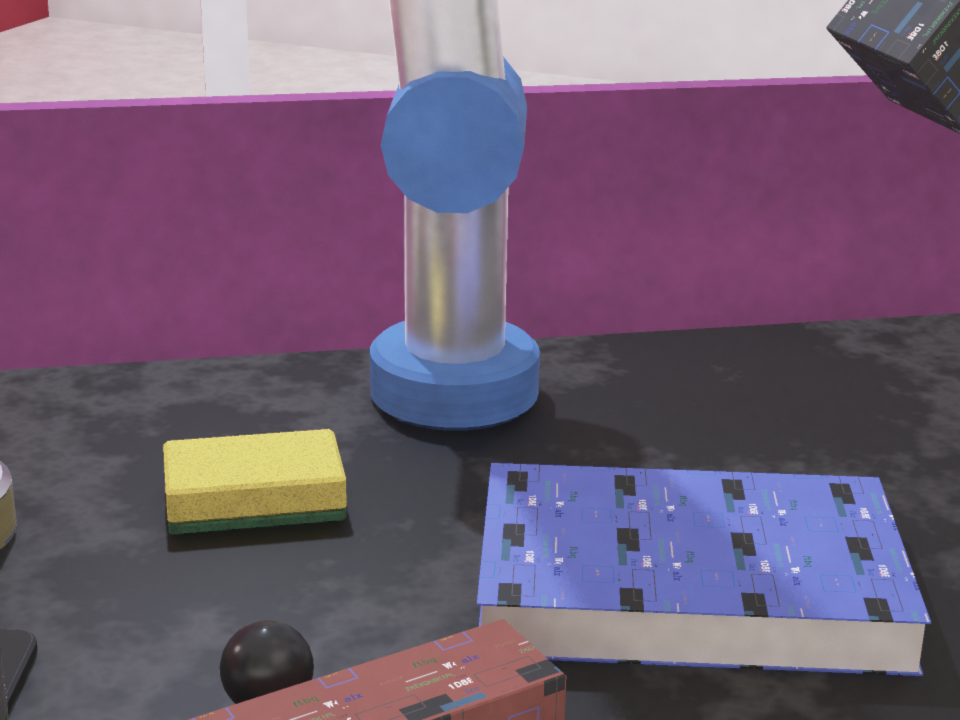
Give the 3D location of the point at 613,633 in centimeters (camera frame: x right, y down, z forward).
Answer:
(6.0, 12.3, 73.8)

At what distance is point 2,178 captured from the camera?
1.150m

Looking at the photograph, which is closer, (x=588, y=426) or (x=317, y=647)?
(x=317, y=647)

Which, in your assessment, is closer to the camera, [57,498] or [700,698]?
[700,698]

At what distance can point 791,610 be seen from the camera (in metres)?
0.732

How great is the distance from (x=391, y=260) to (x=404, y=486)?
36.5 centimetres

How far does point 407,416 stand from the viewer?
95.6cm

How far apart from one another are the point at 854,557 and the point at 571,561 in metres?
0.134

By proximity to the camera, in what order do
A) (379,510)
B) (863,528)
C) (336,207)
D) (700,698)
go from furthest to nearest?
1. (336,207)
2. (379,510)
3. (863,528)
4. (700,698)

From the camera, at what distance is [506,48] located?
4432mm

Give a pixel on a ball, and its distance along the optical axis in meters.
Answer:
(264, 660), 0.682 meters

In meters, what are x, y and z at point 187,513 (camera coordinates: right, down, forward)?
(-0.149, 0.078, 0.837)

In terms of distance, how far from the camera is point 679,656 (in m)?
0.741

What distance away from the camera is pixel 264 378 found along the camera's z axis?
1019 millimetres

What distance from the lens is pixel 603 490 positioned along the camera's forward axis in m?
0.832

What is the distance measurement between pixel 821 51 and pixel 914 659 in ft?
11.672

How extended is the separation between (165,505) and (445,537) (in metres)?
0.152

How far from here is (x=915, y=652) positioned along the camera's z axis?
73.3cm
